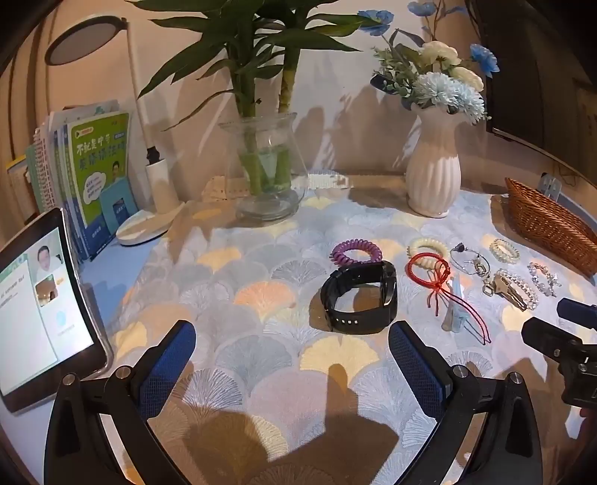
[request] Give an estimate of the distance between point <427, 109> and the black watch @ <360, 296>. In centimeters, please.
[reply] Approximately 26.2 cm.
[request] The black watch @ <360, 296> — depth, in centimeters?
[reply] 20.5 cm or so.
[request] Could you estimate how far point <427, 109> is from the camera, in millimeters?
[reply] Roughly 224 mm.
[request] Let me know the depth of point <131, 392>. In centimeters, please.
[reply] I'd say 5.4 cm.
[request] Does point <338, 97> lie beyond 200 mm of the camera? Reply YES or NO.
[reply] YES
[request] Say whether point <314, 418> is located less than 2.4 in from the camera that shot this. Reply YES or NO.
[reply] NO
